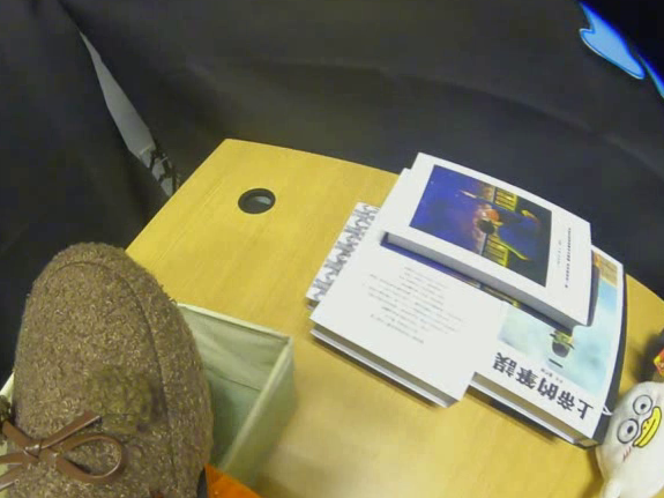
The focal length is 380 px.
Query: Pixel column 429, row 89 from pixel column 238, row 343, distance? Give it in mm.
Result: 507mm
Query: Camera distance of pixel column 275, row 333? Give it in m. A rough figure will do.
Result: 0.24m
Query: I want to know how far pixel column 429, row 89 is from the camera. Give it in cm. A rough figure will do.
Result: 53cm
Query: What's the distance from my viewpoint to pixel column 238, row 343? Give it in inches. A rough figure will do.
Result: 11in
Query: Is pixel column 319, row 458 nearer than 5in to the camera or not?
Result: nope
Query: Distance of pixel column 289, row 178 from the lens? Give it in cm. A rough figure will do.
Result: 65cm
